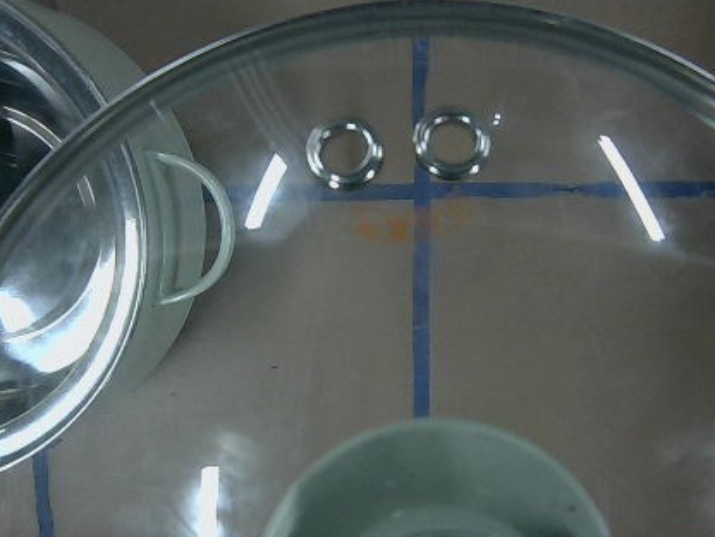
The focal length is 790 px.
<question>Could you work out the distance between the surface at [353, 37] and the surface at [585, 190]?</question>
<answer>32.3 centimetres</answer>
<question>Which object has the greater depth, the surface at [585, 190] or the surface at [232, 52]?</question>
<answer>the surface at [585, 190]</answer>
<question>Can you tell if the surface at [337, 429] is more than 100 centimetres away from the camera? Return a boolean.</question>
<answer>false</answer>
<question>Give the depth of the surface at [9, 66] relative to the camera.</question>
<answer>41.5 centimetres</answer>
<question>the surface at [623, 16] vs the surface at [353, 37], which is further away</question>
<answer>the surface at [623, 16]</answer>
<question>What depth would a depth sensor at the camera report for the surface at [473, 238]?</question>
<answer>49.0 centimetres</answer>
